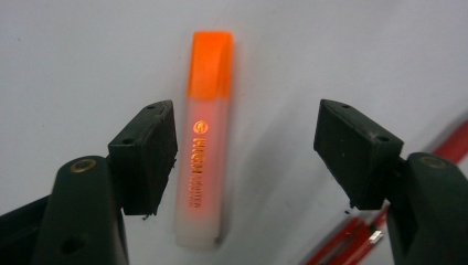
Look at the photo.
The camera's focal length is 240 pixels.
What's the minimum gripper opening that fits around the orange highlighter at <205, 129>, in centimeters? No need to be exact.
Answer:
2 centimeters
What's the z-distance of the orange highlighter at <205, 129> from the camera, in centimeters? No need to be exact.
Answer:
13 centimeters
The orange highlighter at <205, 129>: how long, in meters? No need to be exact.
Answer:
0.12 meters
